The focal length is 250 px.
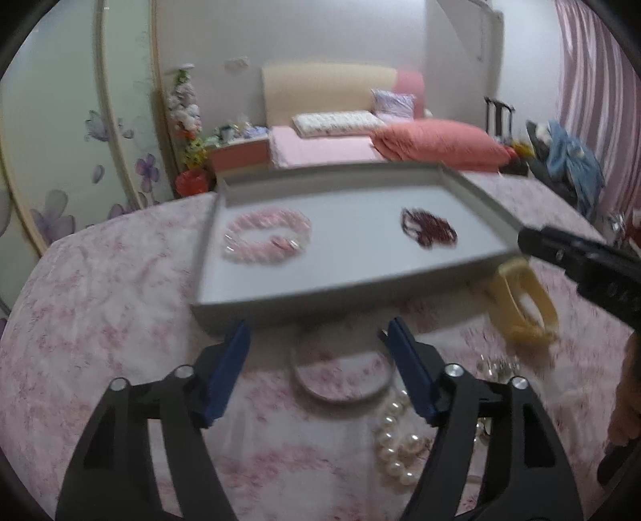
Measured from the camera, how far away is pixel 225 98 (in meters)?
1.585

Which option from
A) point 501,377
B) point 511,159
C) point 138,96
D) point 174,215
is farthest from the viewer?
point 511,159

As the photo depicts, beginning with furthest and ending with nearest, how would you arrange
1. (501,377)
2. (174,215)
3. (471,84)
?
(471,84) → (174,215) → (501,377)

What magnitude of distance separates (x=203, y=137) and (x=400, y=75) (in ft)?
6.022

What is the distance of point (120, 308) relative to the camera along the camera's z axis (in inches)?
6.78

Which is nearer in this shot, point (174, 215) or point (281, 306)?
point (281, 306)

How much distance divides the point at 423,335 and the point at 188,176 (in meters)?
1.954

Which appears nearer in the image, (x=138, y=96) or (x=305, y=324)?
(x=305, y=324)

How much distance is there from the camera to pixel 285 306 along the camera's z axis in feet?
0.486

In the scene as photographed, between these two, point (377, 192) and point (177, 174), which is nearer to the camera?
point (377, 192)

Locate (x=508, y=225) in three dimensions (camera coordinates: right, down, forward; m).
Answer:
(0.222, -0.042, 0.224)

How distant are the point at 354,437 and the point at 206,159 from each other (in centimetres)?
202.3

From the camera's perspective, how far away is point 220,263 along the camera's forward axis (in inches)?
8.40

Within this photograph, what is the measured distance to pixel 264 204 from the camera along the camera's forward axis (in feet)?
0.955

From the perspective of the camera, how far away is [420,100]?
1.826 meters

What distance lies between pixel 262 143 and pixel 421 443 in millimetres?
1854

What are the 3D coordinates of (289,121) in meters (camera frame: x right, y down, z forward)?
(-0.248, -1.153, 1.789)

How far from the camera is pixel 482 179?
0.376 m

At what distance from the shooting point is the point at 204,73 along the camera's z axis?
1382 millimetres

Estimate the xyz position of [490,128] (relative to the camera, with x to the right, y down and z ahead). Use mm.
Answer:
(1751, -1365, 1805)

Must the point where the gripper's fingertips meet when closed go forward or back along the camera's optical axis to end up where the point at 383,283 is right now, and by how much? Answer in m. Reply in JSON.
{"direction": "forward", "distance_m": 0.023}

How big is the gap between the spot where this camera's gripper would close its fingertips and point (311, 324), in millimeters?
39

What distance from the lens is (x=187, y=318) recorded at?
6.67 inches

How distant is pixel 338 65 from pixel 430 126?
112.0 centimetres

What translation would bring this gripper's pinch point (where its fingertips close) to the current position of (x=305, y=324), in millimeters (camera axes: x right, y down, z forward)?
(-10, 9, 37)

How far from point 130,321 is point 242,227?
149 millimetres

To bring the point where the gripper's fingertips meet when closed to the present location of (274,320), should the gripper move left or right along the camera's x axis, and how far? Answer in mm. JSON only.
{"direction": "left", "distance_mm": 30}
